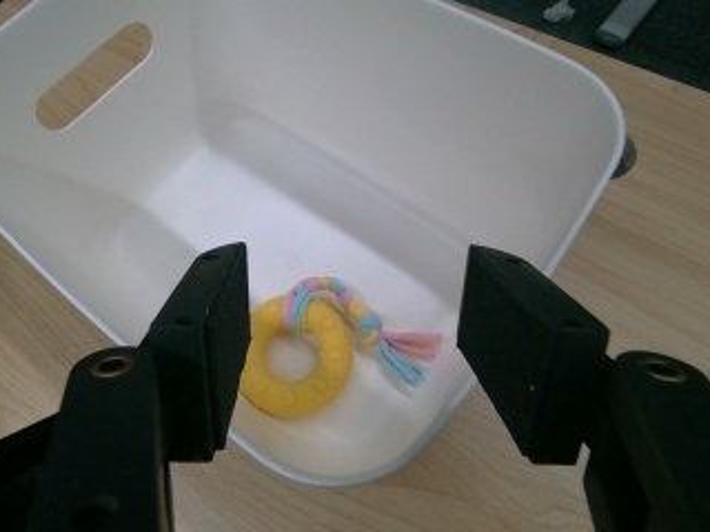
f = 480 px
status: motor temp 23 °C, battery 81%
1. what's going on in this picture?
a black two-fingered gripper is held over a white plastic bin on a wooden surface, with a yellow ring toy and a colorful braided rope inside.
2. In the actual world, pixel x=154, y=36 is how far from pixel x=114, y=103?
Estimated: 5 cm.
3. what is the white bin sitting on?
the white bin is on a light wooden surface.
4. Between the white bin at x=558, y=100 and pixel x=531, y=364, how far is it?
I get 15 cm.
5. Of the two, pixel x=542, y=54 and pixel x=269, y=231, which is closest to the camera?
Pixel x=542, y=54, it seems.
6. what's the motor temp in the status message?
23 °c
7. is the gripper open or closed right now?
it's open
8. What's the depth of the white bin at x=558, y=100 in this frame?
That's 20 cm.
